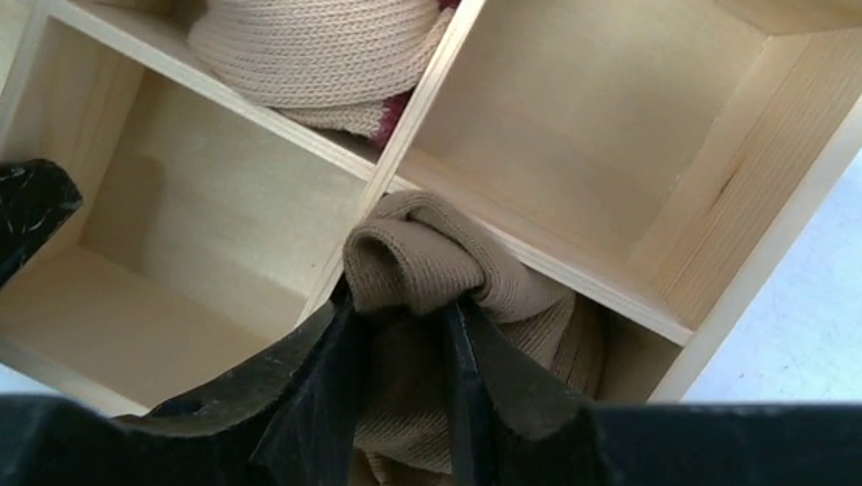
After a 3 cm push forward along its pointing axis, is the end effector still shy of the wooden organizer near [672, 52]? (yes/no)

yes

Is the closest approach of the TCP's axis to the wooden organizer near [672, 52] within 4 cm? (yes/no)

no

